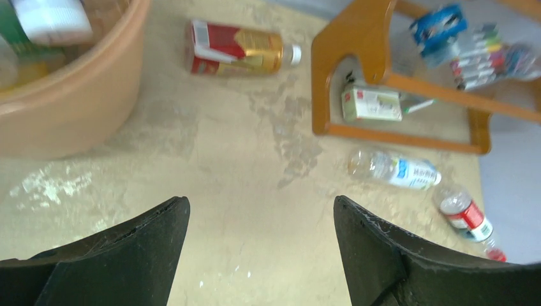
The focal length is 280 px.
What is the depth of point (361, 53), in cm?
39.3
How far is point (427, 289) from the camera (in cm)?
6.0
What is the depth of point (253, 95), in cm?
46.1
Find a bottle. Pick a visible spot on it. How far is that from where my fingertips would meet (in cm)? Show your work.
Where the fingertips would meet: at (260, 200), depth ≈ 14.8 cm
Bottle: at (374, 165), depth ≈ 47.1 cm
Ahead = object depth − fingertip depth = 47.1 − 14.8 = 32.3 cm
Right of the fingertips ≈ 18.0 cm
Down from the fingertips ≈ -0.8 cm
Straight-line distance = √(ahead² + right² + down²) = √(32.3² + 18.0² + (-0.8)²) = 37.0 cm
